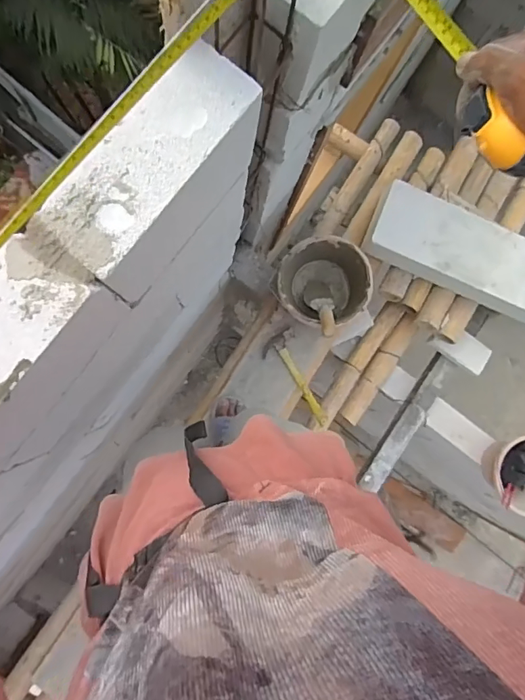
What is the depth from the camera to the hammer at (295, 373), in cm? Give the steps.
Edges: (282, 331), (322, 426)
Actual size across the line of sight: about 29.2 cm
Apparent size = sqrt((322 - 282)^2 + (426 - 331)^2) = 103 px
Focal length: about 480 px
Depth = focal length * actual size / apparent size = 480 * 29.2 / 103 = 136.1 cm
